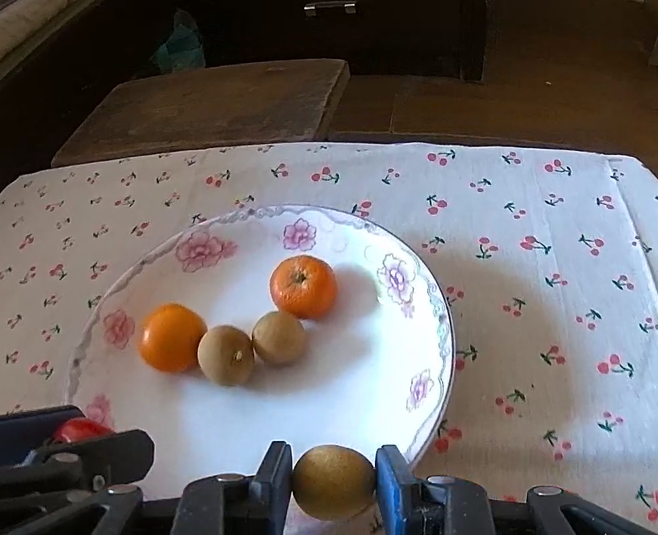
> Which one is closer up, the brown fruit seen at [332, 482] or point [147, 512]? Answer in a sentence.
Point [147, 512] is in front.
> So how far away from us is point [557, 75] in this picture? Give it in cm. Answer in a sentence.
I'd estimate 91.2 cm.
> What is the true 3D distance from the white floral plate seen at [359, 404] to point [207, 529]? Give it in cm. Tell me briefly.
Approximately 15.1 cm.
